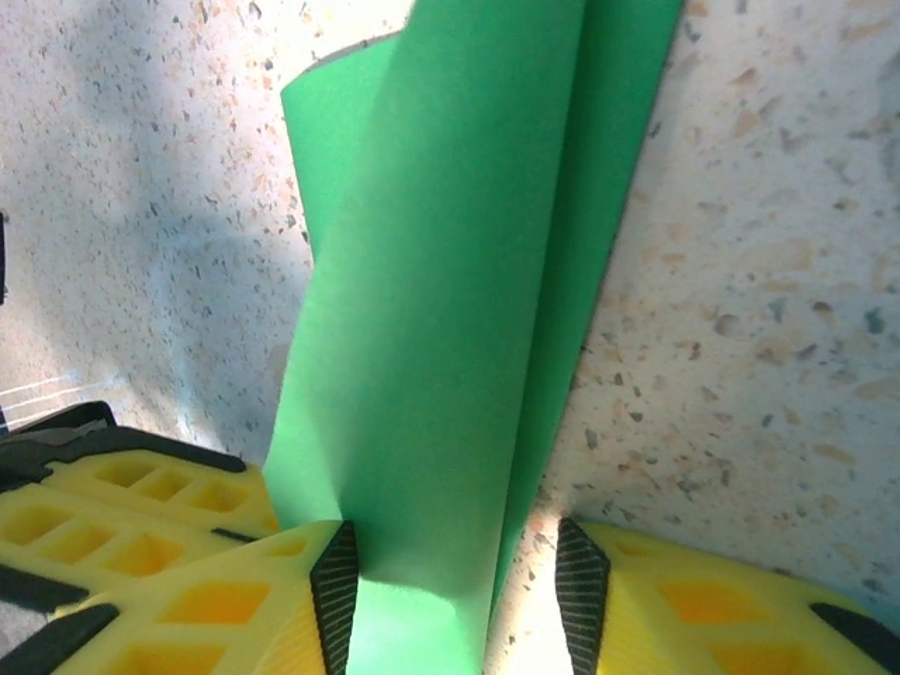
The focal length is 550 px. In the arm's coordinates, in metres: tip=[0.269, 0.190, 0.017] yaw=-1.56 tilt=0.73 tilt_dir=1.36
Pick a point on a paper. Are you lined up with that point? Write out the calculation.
Paper: at (450, 281)
Going straight down, the gripper lands at: (460, 547)
Gap right in the image: about 0.004 m
Gap up in the image: about 0.047 m
Image right, in the arm's axes = (cos(yaw), sin(yaw)) = (cos(-1.56), sin(-1.56)) = (0.011, -1.000)
Image up, in the arm's axes = (-sin(yaw), cos(yaw)) = (1.000, 0.011)
Move = gap right * image right + gap up * image up = 0.004 * (0.011, -1.000) + 0.047 * (1.000, 0.011) = (0.047, -0.003) m
New position = tip + move = (0.269, 0.190) + (0.047, -0.003) = (0.316, 0.187) m
Length of the move = sqrt(0.047^2 + (-0.003)^2) = 0.047 m
Lined up (within 0.02 m)? 0.047 >= 0.02, so no
